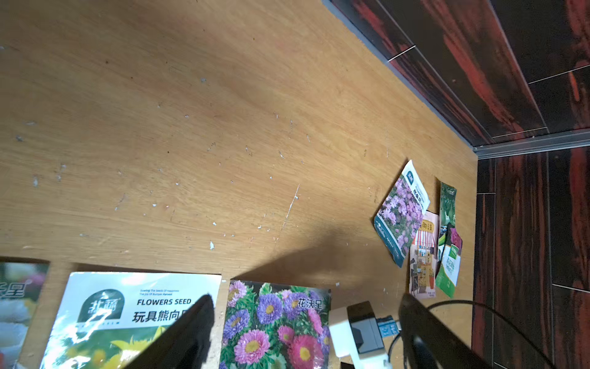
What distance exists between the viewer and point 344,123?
341 mm

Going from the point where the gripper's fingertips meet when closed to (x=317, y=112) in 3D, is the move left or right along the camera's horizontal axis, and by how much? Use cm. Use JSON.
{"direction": "right", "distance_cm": 2.4}

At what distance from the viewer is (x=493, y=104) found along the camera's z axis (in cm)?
49.6

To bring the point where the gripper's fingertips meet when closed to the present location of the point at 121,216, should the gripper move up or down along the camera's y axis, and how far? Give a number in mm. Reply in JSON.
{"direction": "up", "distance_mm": 27}

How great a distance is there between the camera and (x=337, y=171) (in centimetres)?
32.6

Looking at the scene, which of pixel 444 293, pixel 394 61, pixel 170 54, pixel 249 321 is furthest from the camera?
pixel 444 293

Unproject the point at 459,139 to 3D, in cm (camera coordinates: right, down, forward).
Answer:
(48.1, -13.5, 62.8)

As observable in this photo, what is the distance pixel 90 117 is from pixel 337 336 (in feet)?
0.933

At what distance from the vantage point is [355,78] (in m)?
0.364

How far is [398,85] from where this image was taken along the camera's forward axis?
441 mm

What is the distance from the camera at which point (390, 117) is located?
0.419 m

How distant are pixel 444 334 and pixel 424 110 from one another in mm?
545

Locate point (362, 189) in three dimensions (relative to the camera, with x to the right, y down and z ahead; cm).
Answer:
(10.6, 0.5, 35.8)

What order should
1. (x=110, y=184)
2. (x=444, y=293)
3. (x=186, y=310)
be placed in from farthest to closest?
(x=444, y=293) > (x=110, y=184) > (x=186, y=310)

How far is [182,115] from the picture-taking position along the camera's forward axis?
20.8 cm

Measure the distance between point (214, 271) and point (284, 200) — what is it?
110 mm

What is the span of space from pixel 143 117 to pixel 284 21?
0.710 feet

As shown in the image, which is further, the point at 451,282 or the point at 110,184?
the point at 451,282

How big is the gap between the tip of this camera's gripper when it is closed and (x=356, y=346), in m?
0.145

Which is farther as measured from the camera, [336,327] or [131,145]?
[336,327]

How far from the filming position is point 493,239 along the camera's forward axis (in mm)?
635

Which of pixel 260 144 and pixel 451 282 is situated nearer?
pixel 260 144

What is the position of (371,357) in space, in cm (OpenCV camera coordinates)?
(6.5, 14.8, 19.1)

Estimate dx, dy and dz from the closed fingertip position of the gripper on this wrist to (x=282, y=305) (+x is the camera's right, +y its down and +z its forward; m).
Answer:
(-0.023, 0.089, 0.164)

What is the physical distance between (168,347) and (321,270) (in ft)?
0.798

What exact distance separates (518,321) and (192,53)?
90.9cm

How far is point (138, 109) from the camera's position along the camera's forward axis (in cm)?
18.8
